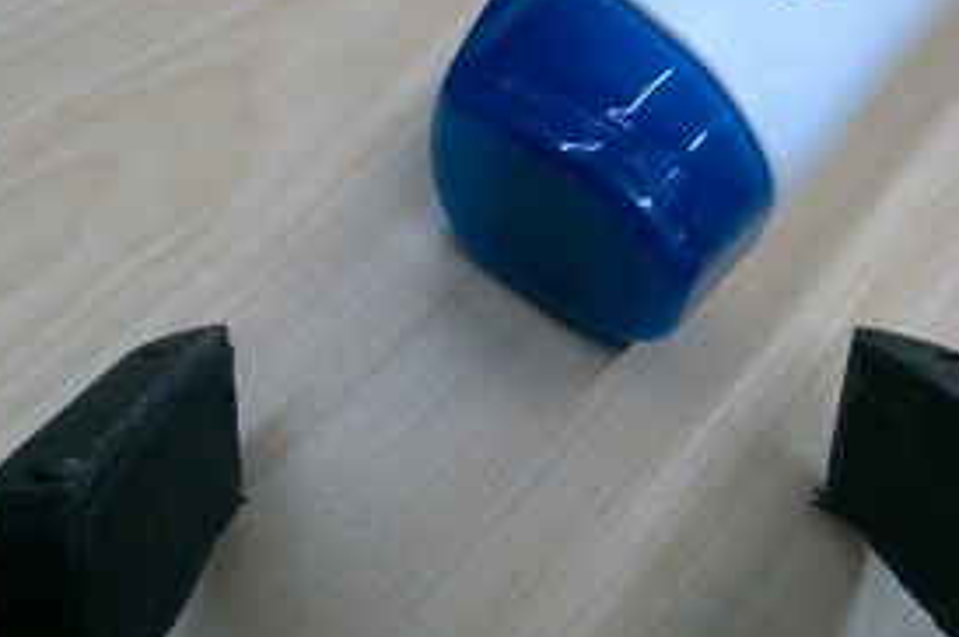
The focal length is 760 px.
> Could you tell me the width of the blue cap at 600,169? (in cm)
4.4 cm
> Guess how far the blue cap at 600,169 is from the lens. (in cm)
9.2 cm
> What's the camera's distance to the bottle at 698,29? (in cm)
9.6 cm
